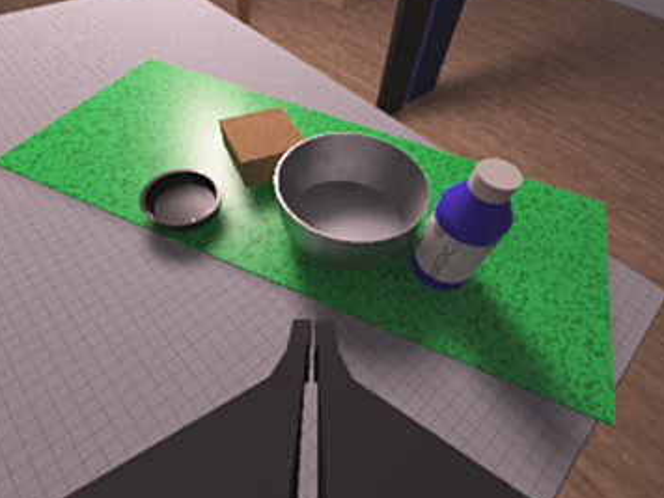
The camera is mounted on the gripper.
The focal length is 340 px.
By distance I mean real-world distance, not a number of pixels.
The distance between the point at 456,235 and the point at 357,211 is 4.7 in.
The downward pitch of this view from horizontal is 53°.
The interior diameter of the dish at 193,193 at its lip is 2.6 in.
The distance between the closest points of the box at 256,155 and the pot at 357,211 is 0.7 in.
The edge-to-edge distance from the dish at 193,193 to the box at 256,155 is 1.0 in.
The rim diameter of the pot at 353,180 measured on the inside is 5.2 in.
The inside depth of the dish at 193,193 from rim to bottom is 0.5 in.
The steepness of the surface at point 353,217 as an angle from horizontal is 0°.
